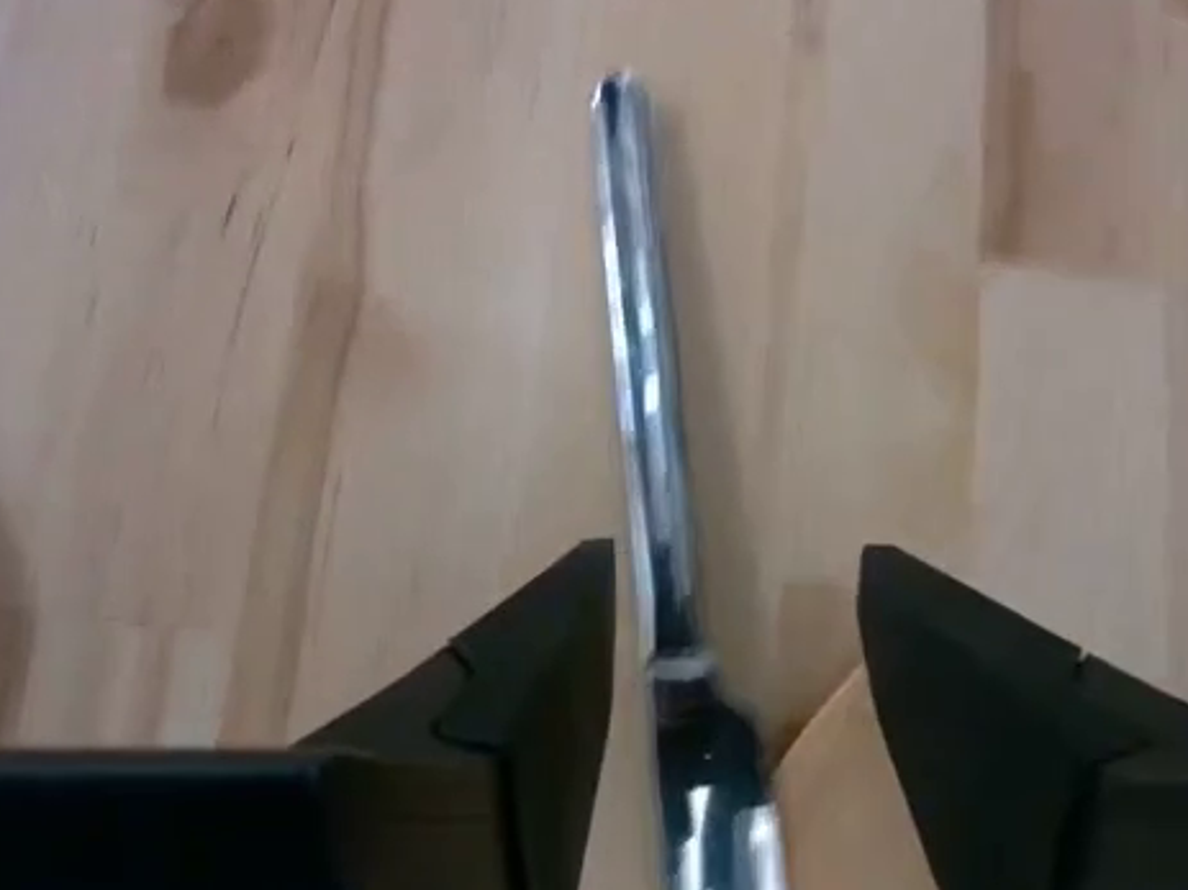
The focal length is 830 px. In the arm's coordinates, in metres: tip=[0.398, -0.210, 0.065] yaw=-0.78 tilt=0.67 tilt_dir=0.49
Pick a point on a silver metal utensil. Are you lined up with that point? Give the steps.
Silver metal utensil: at (722, 834)
Where the gripper would land, going straight down: (667, 618)
Error right in the image ≈ 0.009 m
Error up in the image ≈ -0.036 m
Image right, in the arm's axes = (cos(yaw), sin(yaw)) = (cos(-0.78), sin(-0.78)) = (0.711, -0.703)
Image up, in the arm's axes = (-sin(yaw), cos(yaw)) = (0.703, 0.711)
Move = error right · image right + error up · image up = 0.009 · (0.711, -0.703) + (-0.036) · (0.703, 0.711) = (-0.019, -0.032) m
Target = tip + move = (0.398, -0.210) + (-0.019, -0.032) = (0.379, -0.242) m
Distance to move = √((-0.019)² + (-0.032)²) = 0.037 m
Lined up (within 0.02 m)? 0.037 ≥ 0.02, so no
